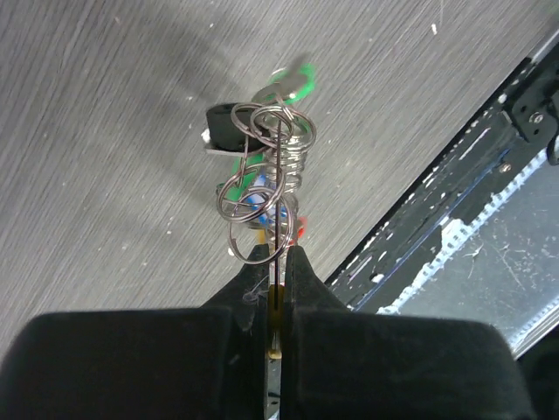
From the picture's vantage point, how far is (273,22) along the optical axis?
0.209 meters

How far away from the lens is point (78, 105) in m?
0.196

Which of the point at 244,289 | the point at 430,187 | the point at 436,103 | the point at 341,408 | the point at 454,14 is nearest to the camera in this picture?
the point at 341,408

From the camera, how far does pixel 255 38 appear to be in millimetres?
211

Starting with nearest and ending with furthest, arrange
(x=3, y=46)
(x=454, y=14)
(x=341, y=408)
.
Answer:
(x=341, y=408)
(x=3, y=46)
(x=454, y=14)

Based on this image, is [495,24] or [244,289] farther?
[495,24]

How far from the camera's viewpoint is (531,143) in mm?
349

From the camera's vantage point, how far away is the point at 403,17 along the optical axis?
23.6 cm

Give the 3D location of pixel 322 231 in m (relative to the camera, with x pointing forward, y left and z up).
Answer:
(0.319, -0.040, -0.019)

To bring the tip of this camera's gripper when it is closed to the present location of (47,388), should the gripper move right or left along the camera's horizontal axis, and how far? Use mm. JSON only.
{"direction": "left", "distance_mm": 18}

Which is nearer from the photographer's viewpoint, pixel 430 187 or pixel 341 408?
pixel 341 408

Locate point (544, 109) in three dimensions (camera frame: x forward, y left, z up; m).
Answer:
(0.321, -0.251, 0.097)

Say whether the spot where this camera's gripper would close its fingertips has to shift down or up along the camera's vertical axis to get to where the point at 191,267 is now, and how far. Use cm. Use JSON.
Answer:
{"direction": "down", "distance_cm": 3.0}

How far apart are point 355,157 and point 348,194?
0.036 m

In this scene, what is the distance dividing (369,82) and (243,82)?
0.316ft

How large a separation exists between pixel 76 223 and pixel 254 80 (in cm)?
15.6

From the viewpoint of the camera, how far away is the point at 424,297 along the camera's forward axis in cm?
44.0

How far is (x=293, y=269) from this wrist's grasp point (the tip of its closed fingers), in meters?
0.041

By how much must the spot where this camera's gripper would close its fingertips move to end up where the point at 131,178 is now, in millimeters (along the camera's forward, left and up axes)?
(81, 99, 39)

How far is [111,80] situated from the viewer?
195 mm

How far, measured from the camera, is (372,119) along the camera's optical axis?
272mm

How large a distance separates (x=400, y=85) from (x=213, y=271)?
0.712 feet

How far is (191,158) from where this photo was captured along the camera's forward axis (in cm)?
23.8

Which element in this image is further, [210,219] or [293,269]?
[210,219]

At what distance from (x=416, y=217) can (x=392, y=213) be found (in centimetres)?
3.2

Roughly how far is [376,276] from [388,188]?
0.113 meters

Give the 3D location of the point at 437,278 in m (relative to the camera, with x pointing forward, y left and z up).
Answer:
(0.425, -0.197, -0.084)
